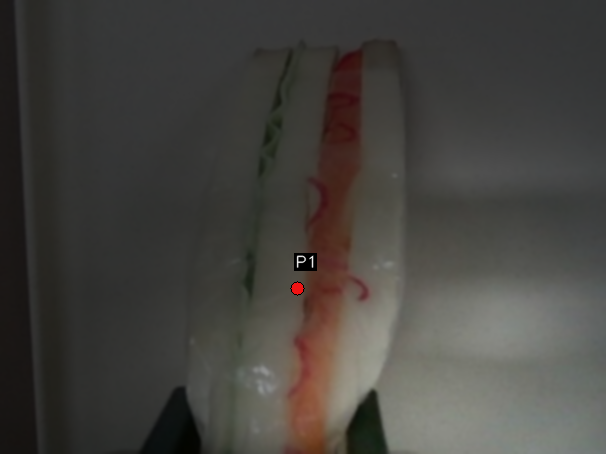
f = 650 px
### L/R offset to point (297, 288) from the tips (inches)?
I'd say 0.2 inches right.

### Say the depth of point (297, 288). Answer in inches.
Somewhere near 5.7 inches.

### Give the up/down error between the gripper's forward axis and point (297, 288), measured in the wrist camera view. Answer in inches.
Move 1.5 inches up.

